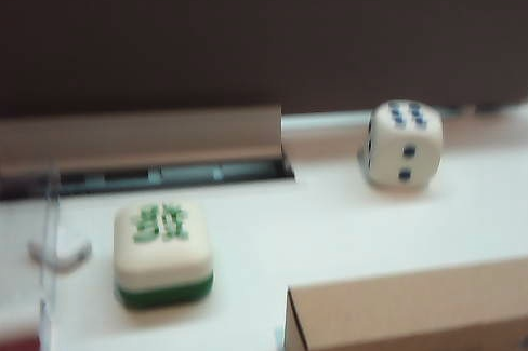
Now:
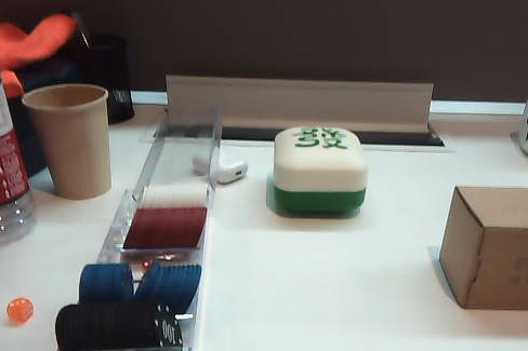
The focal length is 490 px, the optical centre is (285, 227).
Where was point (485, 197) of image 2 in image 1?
[313, 302]
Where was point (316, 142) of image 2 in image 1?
[156, 231]
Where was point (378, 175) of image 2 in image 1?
[228, 233]
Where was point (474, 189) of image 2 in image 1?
[304, 291]
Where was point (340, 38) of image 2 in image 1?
[179, 67]
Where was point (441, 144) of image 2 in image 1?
[292, 175]
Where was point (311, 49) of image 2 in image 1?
[150, 79]
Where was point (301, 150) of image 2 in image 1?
[140, 247]
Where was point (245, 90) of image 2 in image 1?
[82, 131]
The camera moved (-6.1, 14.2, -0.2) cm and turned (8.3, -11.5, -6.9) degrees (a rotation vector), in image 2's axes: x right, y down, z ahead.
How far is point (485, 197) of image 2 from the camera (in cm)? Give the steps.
Same point in image 1: (313, 302)
Lens distortion: small
Without the rotation = (313, 302) rotated by (-8.3, 11.5, 6.9) degrees = (402, 390)
Disparity in y = 390 − 197 = 193 px
Pixels from centre = 390 − 227 = 163 px
Depth = (focal length × move down − pixels from centre × move ahead) ÷ disparity = (490 × 14.2 − 163 × (-0.2)) ÷ 193 = (6958 − (-32.6)) ÷ 193 = 6990.6 ÷ 193 = 36.2 cm
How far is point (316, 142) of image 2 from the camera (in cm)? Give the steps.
Same point in image 1: (156, 231)
Lens distortion: small
Without the rotation = (156, 231) rotated by (-8.3, 11.5, 6.9) degrees = (253, 292)
Disparity in y = 292 − 142 = 150 px
Pixels from centre = 292 − 227 = 65 px
Depth = (focal length × move down − pixels from centre × move ahead) ÷ disparity = (490 × 14.2 − 65 × (-0.2)) ÷ 150 = (6958 − (-13)) ÷ 150 = 6971 ÷ 150 = 46.5 cm
